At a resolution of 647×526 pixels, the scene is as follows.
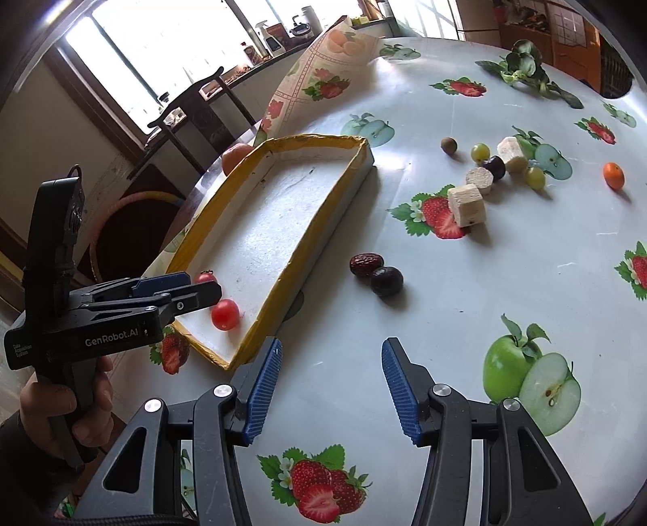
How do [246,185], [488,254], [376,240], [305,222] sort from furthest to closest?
[246,185]
[305,222]
[376,240]
[488,254]

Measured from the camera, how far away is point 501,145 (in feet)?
0.668

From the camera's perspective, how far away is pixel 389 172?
27.4 cm

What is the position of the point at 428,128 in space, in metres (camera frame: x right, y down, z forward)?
(0.133, -0.204, 0.275)

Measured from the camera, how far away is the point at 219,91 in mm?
884

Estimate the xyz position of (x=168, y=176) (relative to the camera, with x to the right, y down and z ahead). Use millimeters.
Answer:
(-840, -533, 1017)

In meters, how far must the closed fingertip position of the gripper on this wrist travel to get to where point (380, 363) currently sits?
0.065

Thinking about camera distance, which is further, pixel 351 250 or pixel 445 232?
pixel 351 250

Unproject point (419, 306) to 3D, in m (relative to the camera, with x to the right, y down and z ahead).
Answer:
(0.070, 0.021, 0.187)

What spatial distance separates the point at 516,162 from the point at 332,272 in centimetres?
23.5

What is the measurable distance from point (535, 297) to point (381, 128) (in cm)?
29.9

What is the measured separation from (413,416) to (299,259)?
168 millimetres

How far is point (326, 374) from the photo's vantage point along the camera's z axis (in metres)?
0.186

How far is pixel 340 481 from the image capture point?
0.444ft

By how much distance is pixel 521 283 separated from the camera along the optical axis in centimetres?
15.8

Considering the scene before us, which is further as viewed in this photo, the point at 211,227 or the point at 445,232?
the point at 211,227

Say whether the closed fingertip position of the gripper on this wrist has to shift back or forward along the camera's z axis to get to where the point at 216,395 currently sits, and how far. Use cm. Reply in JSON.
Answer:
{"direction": "back", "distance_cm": 5.6}

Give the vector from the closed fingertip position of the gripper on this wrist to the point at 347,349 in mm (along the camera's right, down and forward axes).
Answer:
(13, 19, 62)

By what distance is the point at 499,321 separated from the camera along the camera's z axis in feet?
0.501

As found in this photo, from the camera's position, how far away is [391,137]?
298 mm

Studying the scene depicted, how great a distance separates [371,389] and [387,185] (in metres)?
0.213

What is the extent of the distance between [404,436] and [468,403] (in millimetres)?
97

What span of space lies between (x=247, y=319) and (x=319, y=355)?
0.294 ft

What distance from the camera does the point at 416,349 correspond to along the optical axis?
0.170m

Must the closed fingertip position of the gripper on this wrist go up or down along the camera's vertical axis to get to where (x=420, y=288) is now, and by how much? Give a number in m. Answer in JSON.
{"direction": "up", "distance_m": 0.029}

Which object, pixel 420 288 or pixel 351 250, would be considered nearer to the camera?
pixel 420 288

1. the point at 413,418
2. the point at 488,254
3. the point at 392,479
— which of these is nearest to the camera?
the point at 413,418
